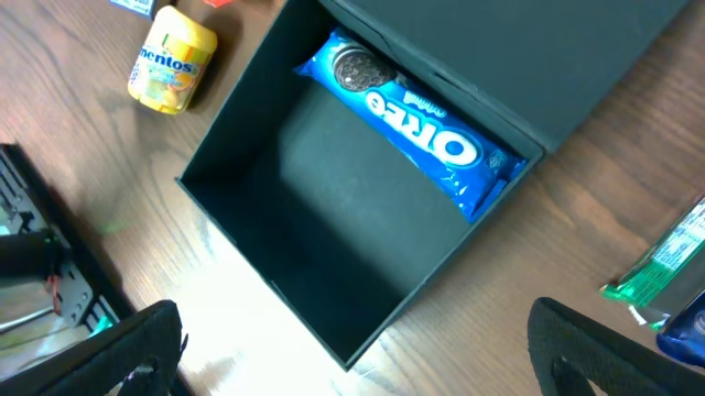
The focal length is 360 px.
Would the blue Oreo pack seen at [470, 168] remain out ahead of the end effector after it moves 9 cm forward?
yes
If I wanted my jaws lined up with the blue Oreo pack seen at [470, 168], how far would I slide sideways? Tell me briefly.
Close to 8.0 cm to the right.
